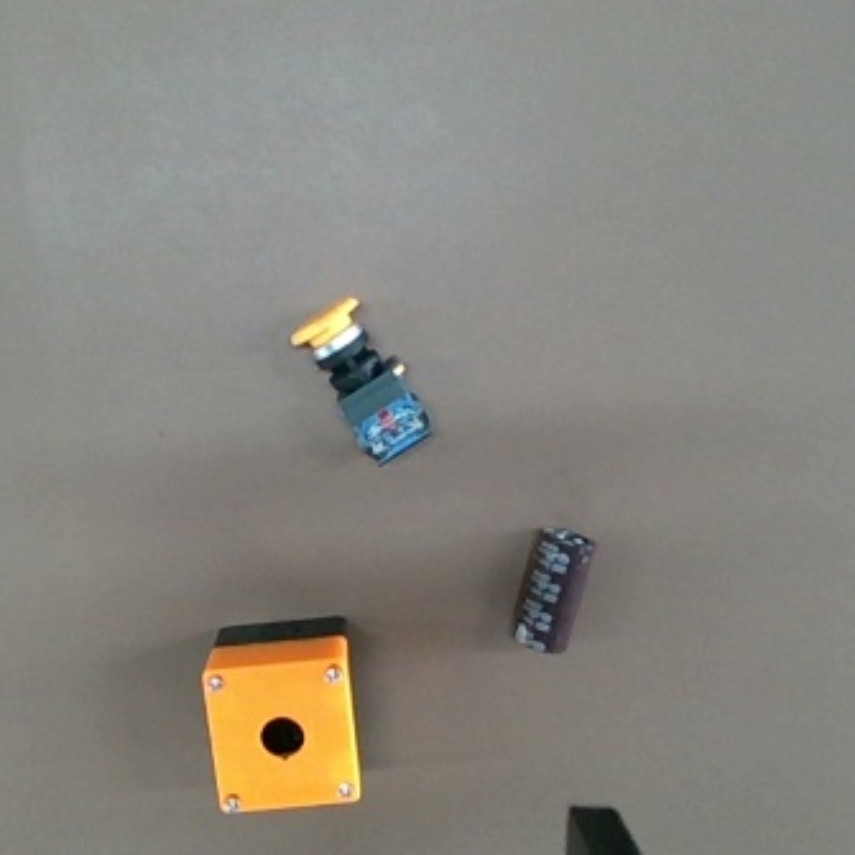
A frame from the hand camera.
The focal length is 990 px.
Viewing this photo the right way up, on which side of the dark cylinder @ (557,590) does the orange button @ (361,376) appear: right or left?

Left

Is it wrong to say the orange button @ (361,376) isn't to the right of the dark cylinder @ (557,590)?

No

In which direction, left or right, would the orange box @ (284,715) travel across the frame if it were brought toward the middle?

Right

